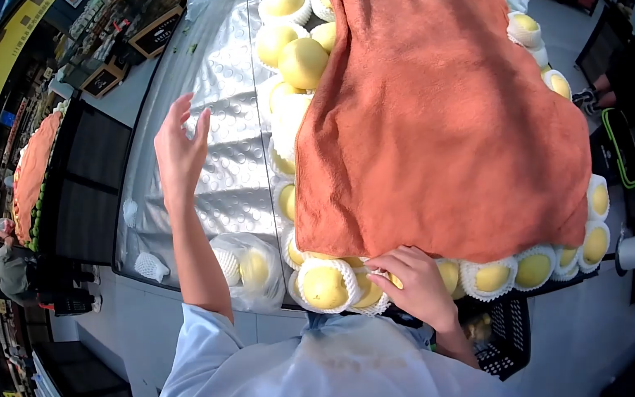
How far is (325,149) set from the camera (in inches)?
13.26

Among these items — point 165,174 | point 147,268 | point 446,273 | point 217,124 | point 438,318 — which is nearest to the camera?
point 165,174

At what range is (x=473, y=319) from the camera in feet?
3.415

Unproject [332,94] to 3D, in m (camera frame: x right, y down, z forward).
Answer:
(0.022, -0.146, 0.334)

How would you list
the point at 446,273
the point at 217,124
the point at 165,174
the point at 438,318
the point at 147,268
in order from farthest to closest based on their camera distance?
the point at 147,268 → the point at 217,124 → the point at 446,273 → the point at 438,318 → the point at 165,174

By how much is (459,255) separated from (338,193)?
0.215 metres

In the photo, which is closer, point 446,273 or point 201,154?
point 201,154

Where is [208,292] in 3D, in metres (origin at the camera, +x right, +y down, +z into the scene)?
(-0.160, 0.139, 0.332)

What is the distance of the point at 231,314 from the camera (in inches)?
15.46

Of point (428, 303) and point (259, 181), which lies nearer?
point (428, 303)

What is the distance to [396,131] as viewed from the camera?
326 millimetres

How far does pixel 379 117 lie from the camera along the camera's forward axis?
320mm

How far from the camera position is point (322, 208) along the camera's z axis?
0.371 metres

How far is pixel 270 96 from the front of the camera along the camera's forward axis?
397 millimetres

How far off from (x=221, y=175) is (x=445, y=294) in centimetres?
51.3

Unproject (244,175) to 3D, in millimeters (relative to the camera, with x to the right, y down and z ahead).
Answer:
(-161, -50, 544)

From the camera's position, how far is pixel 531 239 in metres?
0.309

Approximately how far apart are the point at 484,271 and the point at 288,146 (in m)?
0.376

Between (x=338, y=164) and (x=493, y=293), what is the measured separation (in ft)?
1.193

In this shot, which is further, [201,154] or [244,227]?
[244,227]

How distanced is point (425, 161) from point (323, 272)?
22.8cm

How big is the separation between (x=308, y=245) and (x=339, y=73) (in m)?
0.259

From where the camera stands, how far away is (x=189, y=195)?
0.284 metres
